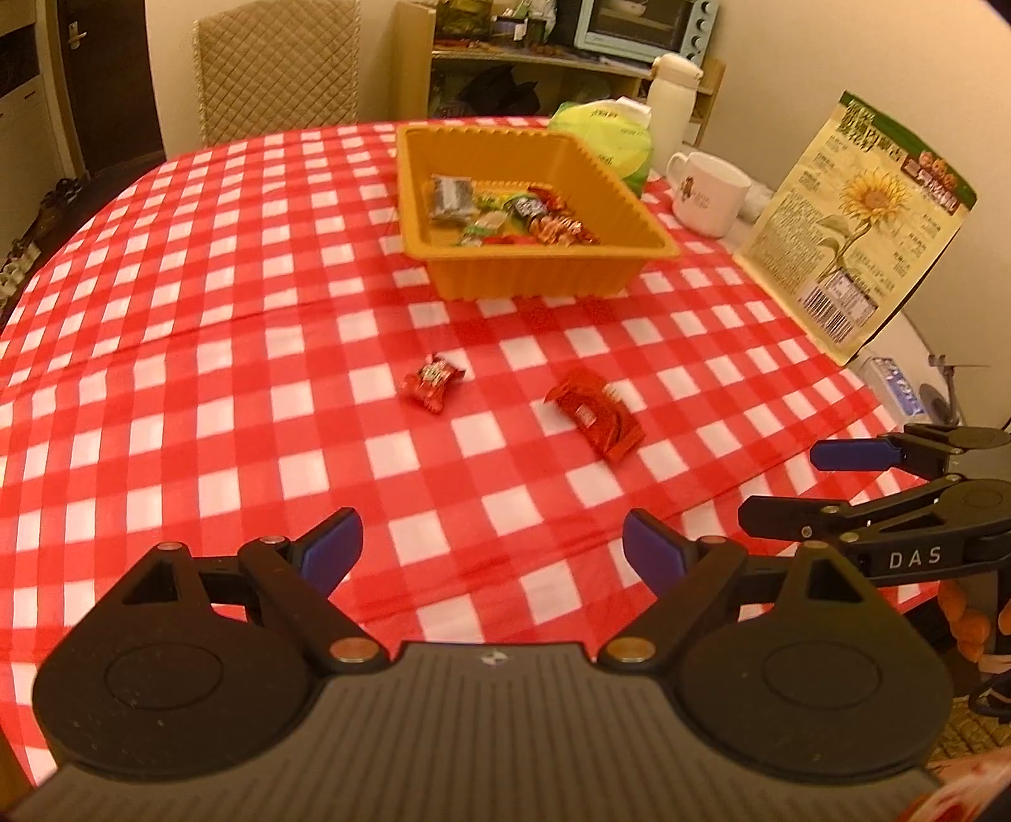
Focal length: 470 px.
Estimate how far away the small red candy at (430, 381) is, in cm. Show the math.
True size ≈ 3.2 cm
Edge pixels: (418, 401), (444, 359)
Size in the image = √((444 − 418)² + (401 − 359)²) = 49 px
Distance from the camera = focal length × true size ÷ size in the image = 470 × 3.2 ÷ 49 = 30.7 cm
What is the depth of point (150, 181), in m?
0.472
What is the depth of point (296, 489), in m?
0.254
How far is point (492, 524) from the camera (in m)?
0.258
